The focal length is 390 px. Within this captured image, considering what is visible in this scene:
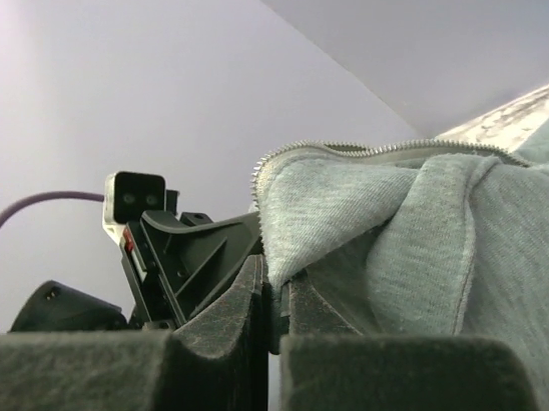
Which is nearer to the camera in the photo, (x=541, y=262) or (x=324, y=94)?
(x=541, y=262)

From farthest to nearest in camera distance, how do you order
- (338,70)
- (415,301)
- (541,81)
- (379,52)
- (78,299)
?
(338,70) → (379,52) → (541,81) → (78,299) → (415,301)

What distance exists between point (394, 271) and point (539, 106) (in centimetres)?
64.4

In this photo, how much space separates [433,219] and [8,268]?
69.2 cm

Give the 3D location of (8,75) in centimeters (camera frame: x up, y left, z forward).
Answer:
(21.2, 43.3, 66.2)

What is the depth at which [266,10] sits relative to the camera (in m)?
0.835

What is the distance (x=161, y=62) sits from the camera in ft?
2.450

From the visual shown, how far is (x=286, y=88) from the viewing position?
0.823 m

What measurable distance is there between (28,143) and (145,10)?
1.057ft

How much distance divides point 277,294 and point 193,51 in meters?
0.746

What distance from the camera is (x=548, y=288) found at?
0.117 metres

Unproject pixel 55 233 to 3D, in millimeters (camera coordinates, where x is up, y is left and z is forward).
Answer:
(-46, 356, 653)

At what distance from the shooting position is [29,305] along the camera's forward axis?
0.285 meters

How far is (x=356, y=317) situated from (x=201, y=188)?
0.636m

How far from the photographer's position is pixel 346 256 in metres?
0.131

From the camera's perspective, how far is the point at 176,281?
244mm

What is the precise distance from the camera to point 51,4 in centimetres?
69.8

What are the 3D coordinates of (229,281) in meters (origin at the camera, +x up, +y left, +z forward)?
(-0.041, 0.024, 0.213)

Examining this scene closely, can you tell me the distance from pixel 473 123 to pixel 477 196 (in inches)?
28.77

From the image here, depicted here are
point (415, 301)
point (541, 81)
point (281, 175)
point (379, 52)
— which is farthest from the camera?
point (379, 52)

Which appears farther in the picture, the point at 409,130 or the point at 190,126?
the point at 409,130

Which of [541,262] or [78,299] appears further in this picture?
[78,299]

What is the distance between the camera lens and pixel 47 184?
2.160ft
